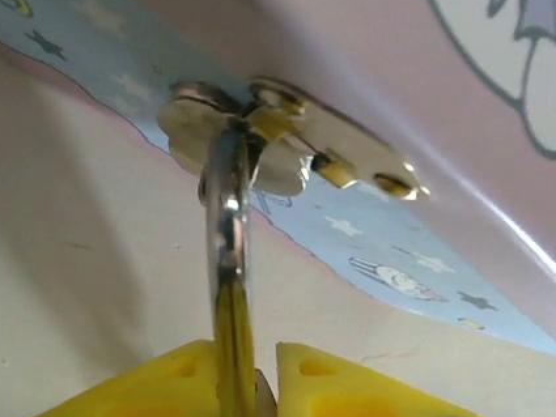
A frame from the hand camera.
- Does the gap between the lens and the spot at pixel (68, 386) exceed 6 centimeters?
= Yep
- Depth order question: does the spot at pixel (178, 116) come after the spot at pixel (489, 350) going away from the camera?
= Nope
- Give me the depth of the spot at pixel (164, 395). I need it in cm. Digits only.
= 7.2
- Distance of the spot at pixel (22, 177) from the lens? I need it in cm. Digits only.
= 9.2
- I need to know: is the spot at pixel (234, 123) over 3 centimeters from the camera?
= Yep
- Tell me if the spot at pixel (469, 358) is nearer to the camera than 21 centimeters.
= Yep
